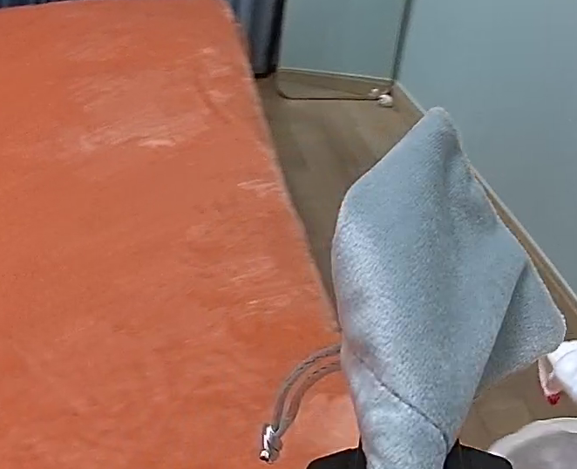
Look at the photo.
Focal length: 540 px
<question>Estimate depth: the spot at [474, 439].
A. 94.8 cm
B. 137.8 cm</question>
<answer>A</answer>
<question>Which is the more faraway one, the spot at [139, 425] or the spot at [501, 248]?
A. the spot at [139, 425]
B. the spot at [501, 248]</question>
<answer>A</answer>
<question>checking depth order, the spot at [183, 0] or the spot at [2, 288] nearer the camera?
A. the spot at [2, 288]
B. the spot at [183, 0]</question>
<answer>A</answer>
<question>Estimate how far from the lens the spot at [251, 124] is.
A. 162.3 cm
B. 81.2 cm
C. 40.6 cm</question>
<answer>B</answer>
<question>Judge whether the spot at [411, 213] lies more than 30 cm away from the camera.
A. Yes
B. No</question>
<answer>B</answer>
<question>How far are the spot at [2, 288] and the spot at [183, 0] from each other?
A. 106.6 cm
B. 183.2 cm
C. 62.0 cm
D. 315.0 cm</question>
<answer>A</answer>
